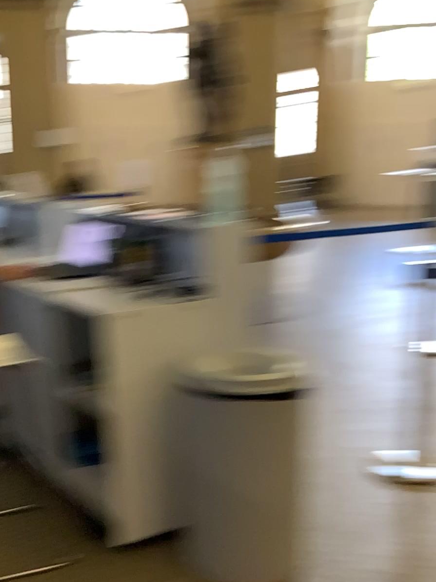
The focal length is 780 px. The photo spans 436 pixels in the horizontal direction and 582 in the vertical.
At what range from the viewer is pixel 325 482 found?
3.47 metres

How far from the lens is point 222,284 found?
9.97 ft

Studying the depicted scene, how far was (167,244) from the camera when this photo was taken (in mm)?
3596

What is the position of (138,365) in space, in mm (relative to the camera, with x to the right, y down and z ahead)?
(-283, 265, 2770)

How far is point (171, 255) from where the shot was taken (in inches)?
139

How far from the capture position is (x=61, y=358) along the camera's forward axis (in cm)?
331

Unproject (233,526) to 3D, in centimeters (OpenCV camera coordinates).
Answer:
(5, 79, 261)

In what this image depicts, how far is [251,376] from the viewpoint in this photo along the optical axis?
2.65 m

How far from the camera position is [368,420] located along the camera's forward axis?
4196 millimetres

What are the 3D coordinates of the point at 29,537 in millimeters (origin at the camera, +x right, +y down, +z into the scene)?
(-719, 937, 2914)

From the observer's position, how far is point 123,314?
9.16ft

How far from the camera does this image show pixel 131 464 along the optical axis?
2.78 m
